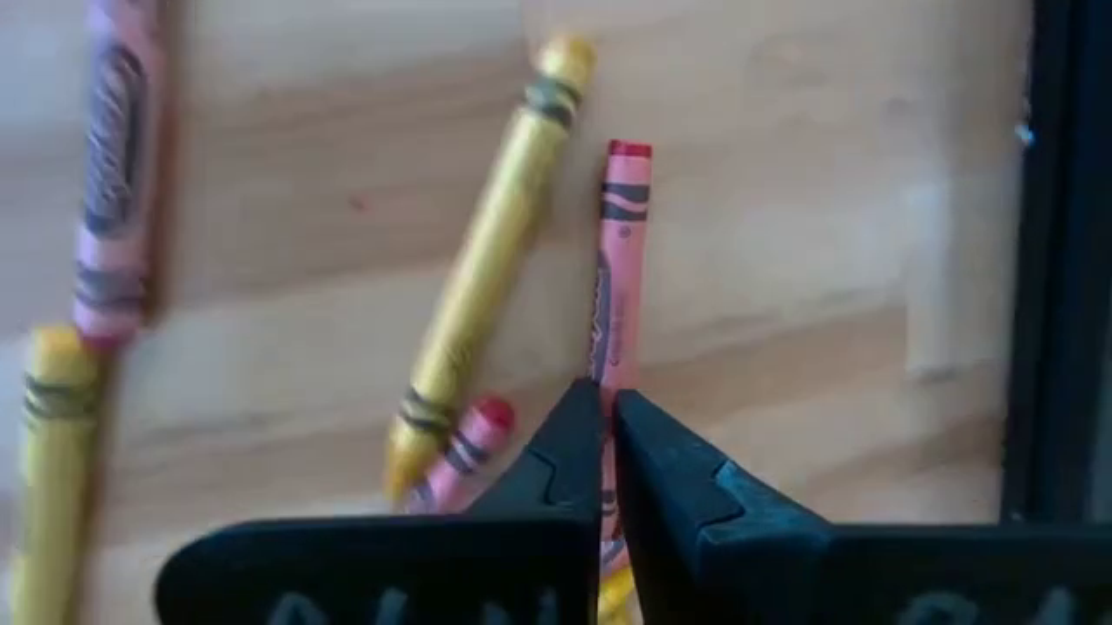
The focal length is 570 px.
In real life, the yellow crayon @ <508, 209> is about 0.095 metres long.
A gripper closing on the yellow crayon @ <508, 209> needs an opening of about 0.011 metres.
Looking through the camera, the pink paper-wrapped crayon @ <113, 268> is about 0.092 metres away.
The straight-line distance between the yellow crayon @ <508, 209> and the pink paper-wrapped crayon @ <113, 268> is 0.066 metres.
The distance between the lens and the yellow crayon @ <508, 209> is 0.102 metres.
